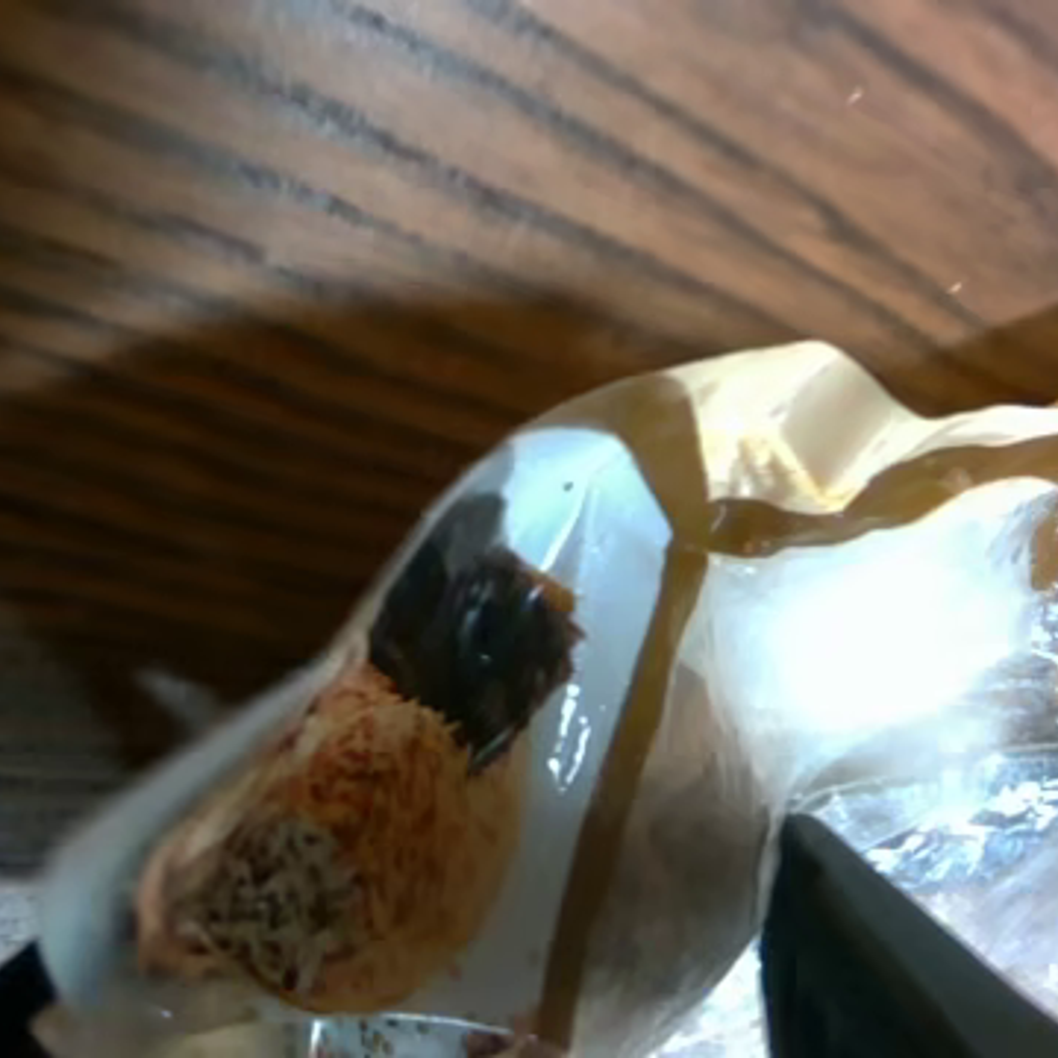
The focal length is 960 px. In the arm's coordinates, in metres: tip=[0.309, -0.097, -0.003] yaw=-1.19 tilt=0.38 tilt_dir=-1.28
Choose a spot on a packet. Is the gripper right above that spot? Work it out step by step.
Packet: pixel (1000, 633)
Spot straight below the gripper: (461, 869)
Error right in the picture ≈ 0.064 m
Error up in the picture ≈ 0.015 m
Picture right, in the arm's axes = (cos(yaw), sin(yaw)) = (cos(-1.19), sin(-1.19)) = (0.372, -0.928)
Picture up, in the arm's axes = (-sin(yaw), cos(yaw)) = (0.928, 0.372)
Move = error right * picture right + error up * picture up = 0.064 * (0.372, -0.928) + 0.015 * (0.928, 0.372) = (0.038, -0.054) m
Goal = tip + move = (0.309, -0.097) + (0.038, -0.054) = (0.347, -0.151) m
Distance to move = sqrt(0.038^2 + (-0.054)^2) = 0.066 m
Lined up (within 0.02 m)? 0.066 >= 0.02, so no
